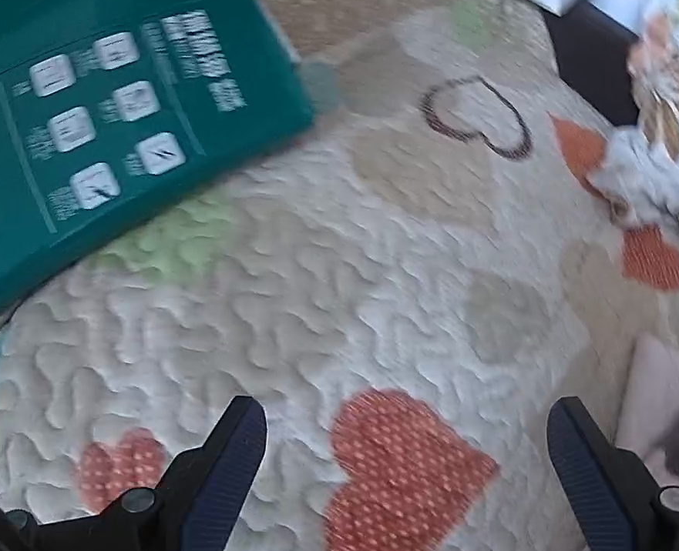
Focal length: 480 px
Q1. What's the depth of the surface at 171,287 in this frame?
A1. ~9.0 inches.

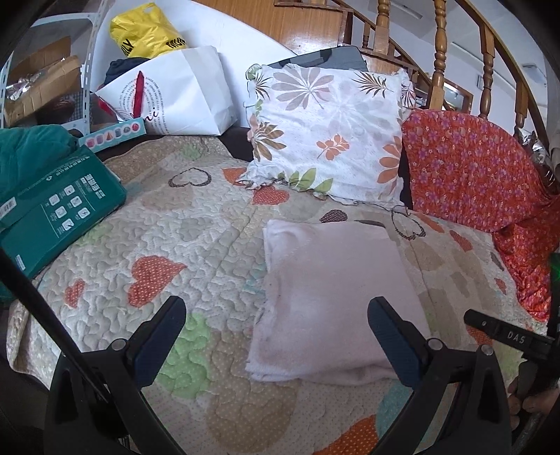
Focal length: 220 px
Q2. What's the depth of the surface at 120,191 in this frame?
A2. ~13.3 inches.

